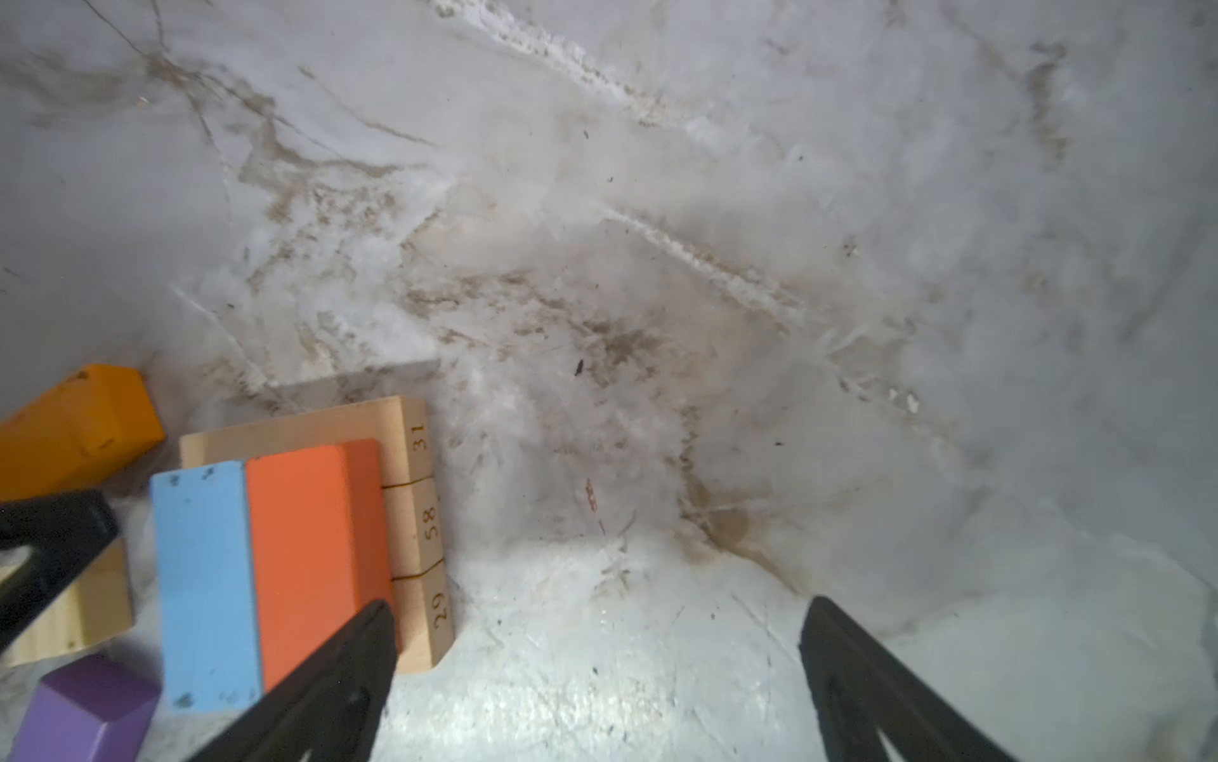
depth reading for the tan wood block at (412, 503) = 12.5 cm
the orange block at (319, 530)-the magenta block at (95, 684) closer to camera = the orange block
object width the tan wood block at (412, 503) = 1.5 cm
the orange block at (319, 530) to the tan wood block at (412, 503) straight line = 2.3 cm
